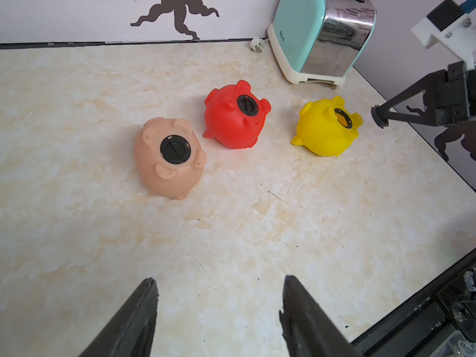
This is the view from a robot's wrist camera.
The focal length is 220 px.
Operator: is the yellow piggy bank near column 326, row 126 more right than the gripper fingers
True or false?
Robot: true
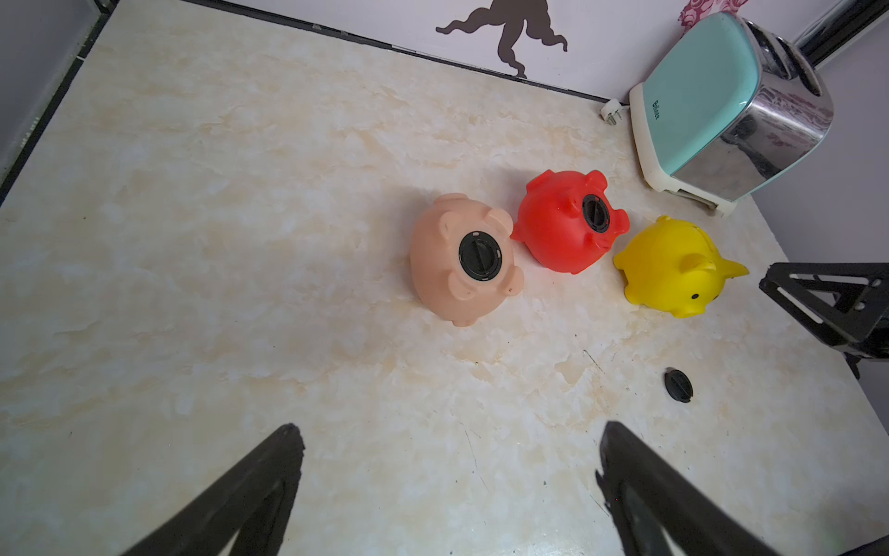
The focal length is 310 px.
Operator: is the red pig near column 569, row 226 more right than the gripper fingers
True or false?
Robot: true
